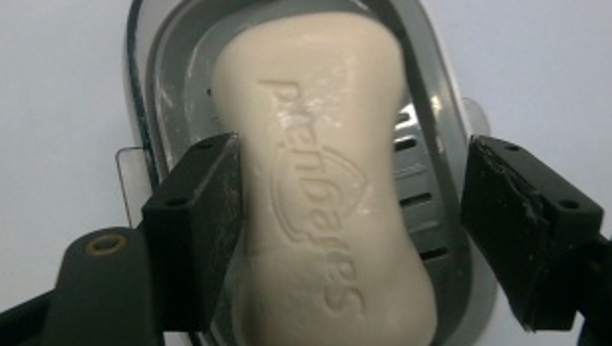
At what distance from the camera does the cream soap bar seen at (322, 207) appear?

3.8 in

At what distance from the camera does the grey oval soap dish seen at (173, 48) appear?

4.9 in

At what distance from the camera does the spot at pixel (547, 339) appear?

5.9 in

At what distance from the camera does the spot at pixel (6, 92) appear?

6.8 in

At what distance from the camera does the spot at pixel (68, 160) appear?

6.6 in

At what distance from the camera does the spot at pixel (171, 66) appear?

4.8 in

